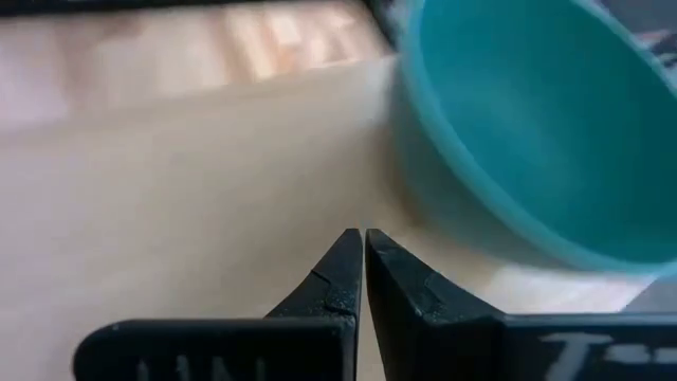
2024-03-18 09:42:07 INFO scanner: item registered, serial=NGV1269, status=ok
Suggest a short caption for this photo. Gripper beside a teal container
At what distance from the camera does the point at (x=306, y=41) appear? Its depth is about 413 millimeters.
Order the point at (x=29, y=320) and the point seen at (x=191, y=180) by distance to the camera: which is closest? That would be the point at (x=29, y=320).
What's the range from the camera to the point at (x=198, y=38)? I'd say 370 millimeters.
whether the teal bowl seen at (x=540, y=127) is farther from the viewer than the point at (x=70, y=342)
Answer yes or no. Yes
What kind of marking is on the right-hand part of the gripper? White handwritten-looking lettering
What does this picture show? A black gripper points at a pale tan surface, with a blurry, open teal container on the right.
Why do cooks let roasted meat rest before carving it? Resting helps the meat hold on to its juices when it is cut.
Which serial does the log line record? The log line records the serial NGV1269.
